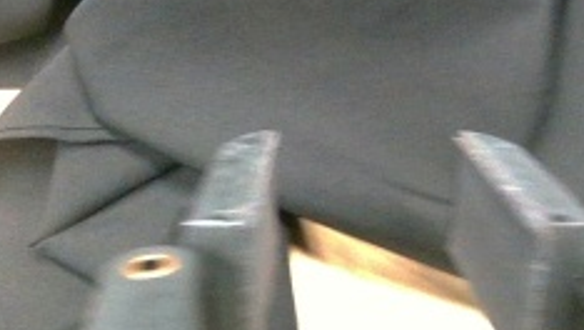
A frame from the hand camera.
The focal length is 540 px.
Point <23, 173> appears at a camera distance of 18 centimeters.
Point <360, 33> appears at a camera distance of 17 centimeters.
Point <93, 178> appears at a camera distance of 18 centimeters.
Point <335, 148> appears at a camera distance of 16 centimeters.
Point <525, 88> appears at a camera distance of 16 centimeters.
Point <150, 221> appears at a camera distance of 17 centimeters.
